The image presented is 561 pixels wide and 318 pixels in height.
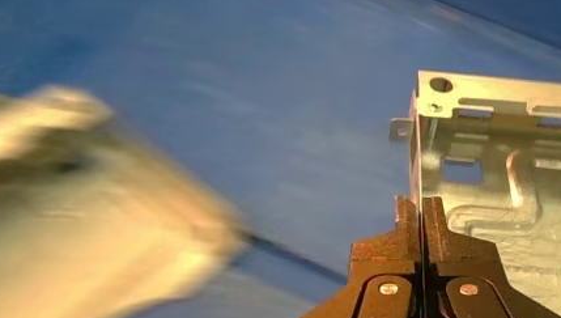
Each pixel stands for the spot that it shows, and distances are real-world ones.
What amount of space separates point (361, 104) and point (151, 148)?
115mm

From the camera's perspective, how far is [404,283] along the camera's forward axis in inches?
4.51

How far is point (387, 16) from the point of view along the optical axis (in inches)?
14.67

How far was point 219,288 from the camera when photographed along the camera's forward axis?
254 millimetres

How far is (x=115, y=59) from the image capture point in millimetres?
344

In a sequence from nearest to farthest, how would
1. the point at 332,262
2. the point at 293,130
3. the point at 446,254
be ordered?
the point at 446,254 < the point at 332,262 < the point at 293,130

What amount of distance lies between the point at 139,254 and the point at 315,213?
81mm

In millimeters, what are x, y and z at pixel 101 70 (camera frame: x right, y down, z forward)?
(-96, -48, 339)

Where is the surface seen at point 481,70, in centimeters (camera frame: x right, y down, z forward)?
(12.4, -5.5, 34.1)

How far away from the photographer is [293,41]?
0.359 meters

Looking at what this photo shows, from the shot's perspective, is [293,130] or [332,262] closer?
[332,262]

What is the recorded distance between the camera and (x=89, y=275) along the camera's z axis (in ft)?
0.845

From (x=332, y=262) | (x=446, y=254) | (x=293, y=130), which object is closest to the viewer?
(x=446, y=254)

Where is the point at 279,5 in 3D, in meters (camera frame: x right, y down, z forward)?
(0.001, -0.098, 0.381)

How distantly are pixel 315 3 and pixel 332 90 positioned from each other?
0.266ft

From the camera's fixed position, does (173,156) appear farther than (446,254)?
Yes

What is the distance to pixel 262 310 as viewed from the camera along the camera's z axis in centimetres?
24.6

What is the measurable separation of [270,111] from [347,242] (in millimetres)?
93

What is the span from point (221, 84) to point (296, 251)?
4.58 inches

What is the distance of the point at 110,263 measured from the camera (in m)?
0.261

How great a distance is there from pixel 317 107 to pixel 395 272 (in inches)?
8.19

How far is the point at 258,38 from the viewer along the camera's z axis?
14.16 inches
